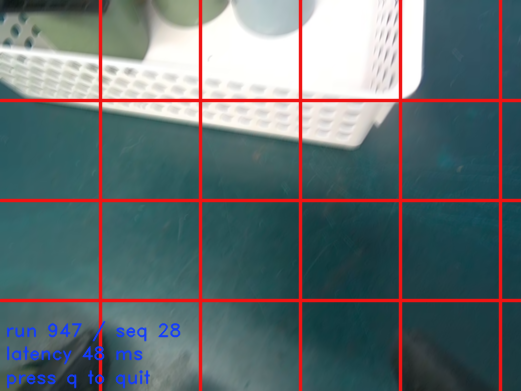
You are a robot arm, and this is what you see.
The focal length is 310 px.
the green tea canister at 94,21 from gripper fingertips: 25.5 cm
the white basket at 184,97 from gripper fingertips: 18.1 cm
